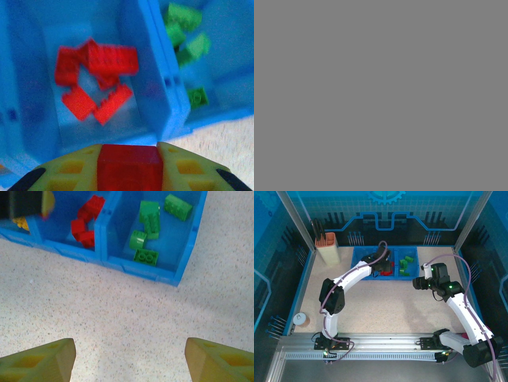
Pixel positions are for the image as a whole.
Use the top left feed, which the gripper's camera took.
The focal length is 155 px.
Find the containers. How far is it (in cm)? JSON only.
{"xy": [168, 107], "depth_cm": 15.0}
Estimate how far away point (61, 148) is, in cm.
21.7
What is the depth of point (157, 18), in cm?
16.6
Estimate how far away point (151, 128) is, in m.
0.21
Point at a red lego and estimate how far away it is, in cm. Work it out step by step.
Pixel: (130, 170)
Edge pixels: (97, 167), (163, 167)
Apparent size = 163 - 97 = 66 px
Physical size ~ 2.7 cm
Depth = focal length * physical size / apparent size = 155 * 2.7 / 66 = 6.3 cm
